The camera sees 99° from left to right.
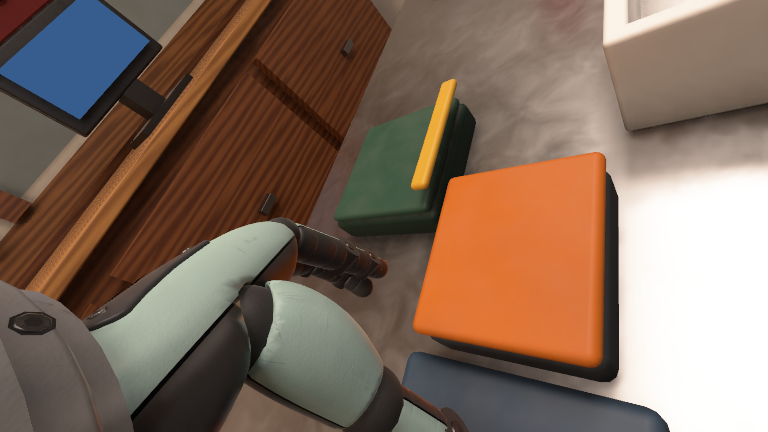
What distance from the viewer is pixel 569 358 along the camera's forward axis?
19.0 cm

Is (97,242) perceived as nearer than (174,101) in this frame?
Yes

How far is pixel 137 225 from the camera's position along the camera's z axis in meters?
1.258

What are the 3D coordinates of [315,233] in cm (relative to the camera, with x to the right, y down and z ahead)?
(-2.7, 0.7, 13.2)

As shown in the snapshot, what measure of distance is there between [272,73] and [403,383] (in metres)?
1.692

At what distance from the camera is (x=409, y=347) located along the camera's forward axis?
33.3 centimetres

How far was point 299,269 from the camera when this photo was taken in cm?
14.8

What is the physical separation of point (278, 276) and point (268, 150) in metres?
1.612

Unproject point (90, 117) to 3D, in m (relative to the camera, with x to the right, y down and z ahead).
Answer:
(-1.209, -0.406, 1.368)

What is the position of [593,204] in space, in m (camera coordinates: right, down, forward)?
(0.141, -0.008, 0.224)

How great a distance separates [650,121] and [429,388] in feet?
0.956

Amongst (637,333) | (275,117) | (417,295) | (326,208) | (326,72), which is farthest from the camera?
(326,72)

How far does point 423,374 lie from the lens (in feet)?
0.906

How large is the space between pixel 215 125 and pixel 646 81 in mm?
1501

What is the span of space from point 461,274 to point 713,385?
0.511ft

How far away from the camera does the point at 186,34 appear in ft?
7.821

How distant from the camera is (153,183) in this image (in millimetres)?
1307

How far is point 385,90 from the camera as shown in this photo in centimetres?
66.8

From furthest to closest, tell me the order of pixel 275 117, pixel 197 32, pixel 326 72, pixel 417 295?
1. pixel 197 32
2. pixel 326 72
3. pixel 275 117
4. pixel 417 295

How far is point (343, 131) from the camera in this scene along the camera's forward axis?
1938 mm

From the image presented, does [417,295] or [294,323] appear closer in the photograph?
[294,323]

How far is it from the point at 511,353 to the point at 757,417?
0.404ft

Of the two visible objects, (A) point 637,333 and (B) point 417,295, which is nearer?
(A) point 637,333
